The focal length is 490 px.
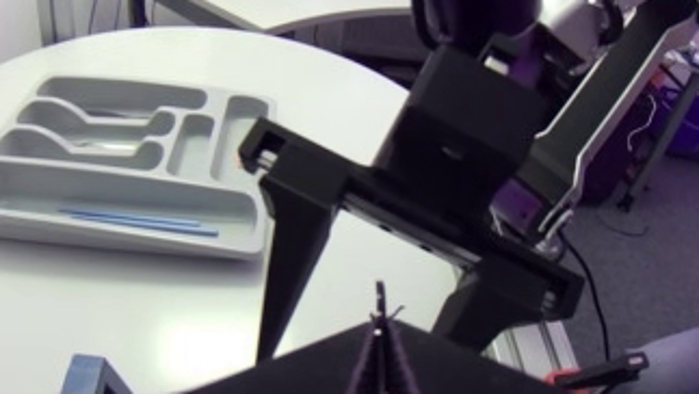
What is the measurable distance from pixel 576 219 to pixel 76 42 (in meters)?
1.741

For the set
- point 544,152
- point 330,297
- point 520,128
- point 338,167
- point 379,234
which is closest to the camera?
point 520,128

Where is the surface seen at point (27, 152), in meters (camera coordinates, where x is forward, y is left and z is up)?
(0.533, 0.417, 0.057)

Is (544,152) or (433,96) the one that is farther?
(544,152)

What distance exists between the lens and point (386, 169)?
0.193m

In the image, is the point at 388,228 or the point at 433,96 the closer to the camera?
the point at 433,96

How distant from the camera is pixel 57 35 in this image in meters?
0.807

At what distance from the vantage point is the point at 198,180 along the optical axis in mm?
516

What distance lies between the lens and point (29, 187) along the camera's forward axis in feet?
1.614

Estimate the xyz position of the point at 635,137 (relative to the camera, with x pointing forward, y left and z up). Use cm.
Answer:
(161.9, -107.4, 22.9)

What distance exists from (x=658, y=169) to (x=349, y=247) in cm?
228.2

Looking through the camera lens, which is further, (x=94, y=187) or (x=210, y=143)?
(x=210, y=143)

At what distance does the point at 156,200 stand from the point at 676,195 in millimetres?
2352

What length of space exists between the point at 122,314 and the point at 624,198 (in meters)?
2.009

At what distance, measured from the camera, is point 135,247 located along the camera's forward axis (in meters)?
0.471

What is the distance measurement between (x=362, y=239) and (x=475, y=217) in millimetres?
360

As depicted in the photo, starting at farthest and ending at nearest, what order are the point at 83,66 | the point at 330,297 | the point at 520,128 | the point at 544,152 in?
the point at 83,66, the point at 330,297, the point at 544,152, the point at 520,128

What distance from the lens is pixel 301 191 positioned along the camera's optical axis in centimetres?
18.9

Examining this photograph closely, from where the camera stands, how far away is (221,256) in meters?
0.493

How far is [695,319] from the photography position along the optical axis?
1446mm

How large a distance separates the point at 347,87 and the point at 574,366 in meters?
0.554

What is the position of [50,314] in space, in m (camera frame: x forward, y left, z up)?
(0.406, 0.293, -0.113)

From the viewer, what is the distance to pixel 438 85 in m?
0.152
